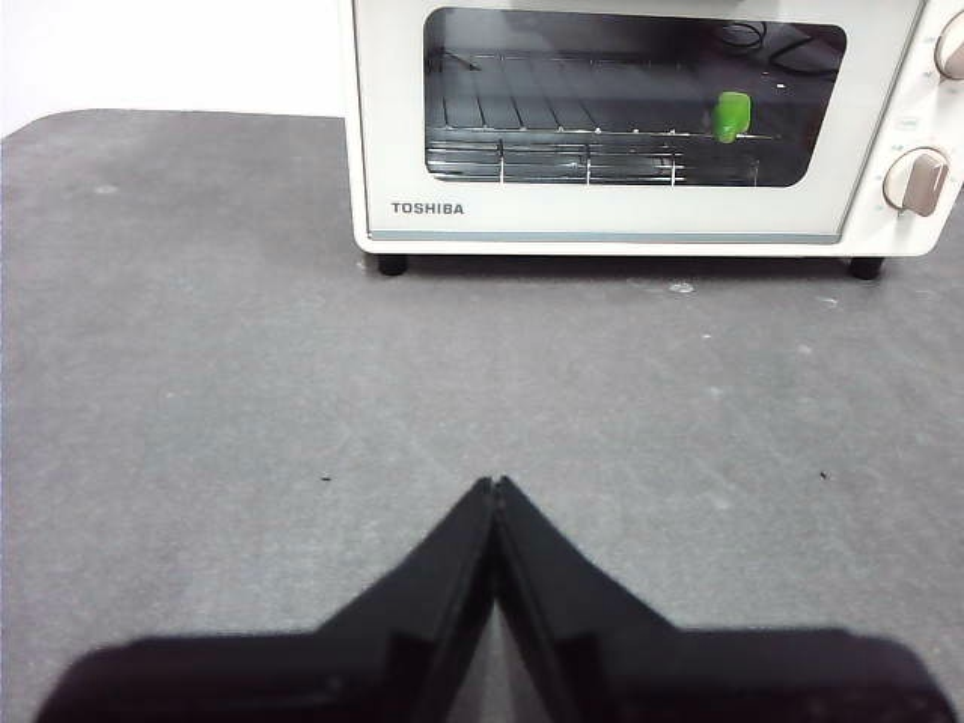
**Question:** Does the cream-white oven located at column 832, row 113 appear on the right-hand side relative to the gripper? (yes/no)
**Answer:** yes

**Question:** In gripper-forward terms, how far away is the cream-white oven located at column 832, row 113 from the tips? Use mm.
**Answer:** It's 301 mm.

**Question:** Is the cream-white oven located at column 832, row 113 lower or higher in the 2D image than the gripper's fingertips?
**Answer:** The cream-white oven located at column 832, row 113 is higher in the 2D image.

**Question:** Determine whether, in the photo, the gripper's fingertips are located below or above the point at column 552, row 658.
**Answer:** The gripper's fingertips appear above the point at column 552, row 658 in the photo.

